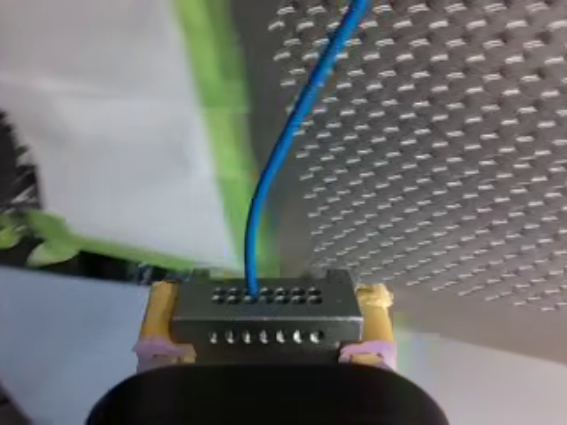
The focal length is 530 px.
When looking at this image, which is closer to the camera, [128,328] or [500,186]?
[500,186]

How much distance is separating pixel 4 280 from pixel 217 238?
286 millimetres

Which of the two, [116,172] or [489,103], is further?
[116,172]

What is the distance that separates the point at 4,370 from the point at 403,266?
0.633 m

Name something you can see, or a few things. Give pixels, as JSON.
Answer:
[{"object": "connector", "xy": [264, 317]}]

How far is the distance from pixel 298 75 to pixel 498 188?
0.492 ft

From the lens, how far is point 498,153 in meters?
0.323

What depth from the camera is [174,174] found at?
483 millimetres

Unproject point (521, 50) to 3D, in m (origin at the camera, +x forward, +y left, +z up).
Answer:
(0.294, -0.127, 0.086)

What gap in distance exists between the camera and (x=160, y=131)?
0.457 meters

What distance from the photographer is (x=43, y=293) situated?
1.992 ft

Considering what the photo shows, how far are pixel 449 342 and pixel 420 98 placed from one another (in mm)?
221

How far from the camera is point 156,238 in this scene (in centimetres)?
55.6

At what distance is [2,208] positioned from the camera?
1.893 feet

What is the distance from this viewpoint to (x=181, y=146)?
1.505 ft

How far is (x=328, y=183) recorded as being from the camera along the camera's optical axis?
15.26 inches

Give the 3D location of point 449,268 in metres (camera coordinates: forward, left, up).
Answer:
(0.396, -0.121, -0.041)
